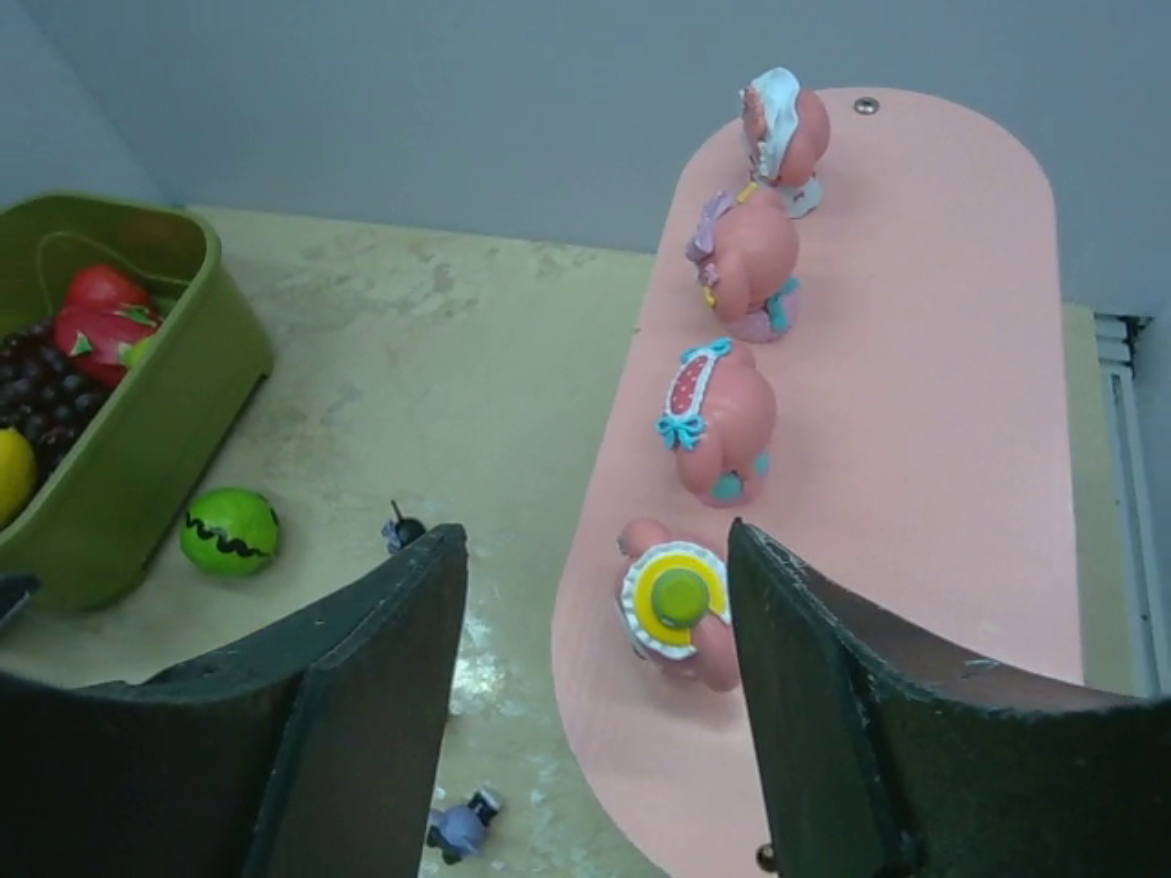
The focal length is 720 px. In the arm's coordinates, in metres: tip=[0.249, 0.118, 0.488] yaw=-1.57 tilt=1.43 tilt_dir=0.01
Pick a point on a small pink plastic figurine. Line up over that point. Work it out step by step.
Small pink plastic figurine: pixel (672, 584)
Where the gripper would land: (629, 681)
Gap right in the image ~ 0.016 m
Gap up in the image ~ 0.012 m
Image right, in the arm's axes = (cos(yaw), sin(yaw)) = (cos(-1.57), sin(-1.57)) = (0.001, -1.000)
Image up, in the arm's axes = (-sin(yaw), cos(yaw)) = (1.000, 0.001)
Move = gap right * image right + gap up * image up = 0.016 * (0.001, -1.000) + 0.012 * (1.000, 0.001) = (0.012, -0.016) m
New position = tip + move = (0.249, 0.118) + (0.012, -0.016) = (0.261, 0.102) m
Length of the move = sqrt(0.012**2 + (-0.016)**2) = 0.02000 m
Lined up before moving (within 0.02 m)? 0.02000 >= 0.02, so no
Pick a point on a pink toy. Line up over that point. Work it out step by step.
Pink toy: pixel (741, 247)
Where the gripper would land: (629, 681)
Gap right in the image ~ 0.050 m
Gap up in the image ~ 0.146 m
Image right, in the arm's axes = (cos(yaw), sin(yaw)) = (cos(-1.57), sin(-1.57)) = (0.001, -1.000)
Image up, in the arm's axes = (-sin(yaw), cos(yaw)) = (1.000, 0.001)
Move = gap right * image right + gap up * image up = 0.050 * (0.001, -1.000) + 0.146 * (1.000, 0.001) = (0.146, -0.050) m
New position = tip + move = (0.249, 0.118) + (0.146, -0.050) = (0.395, 0.068) m
Length of the move = sqrt(0.146**2 + (-0.050)**2) = 0.154 m
Lined up before moving (within 0.02 m)? 0.154 >= 0.02, so no
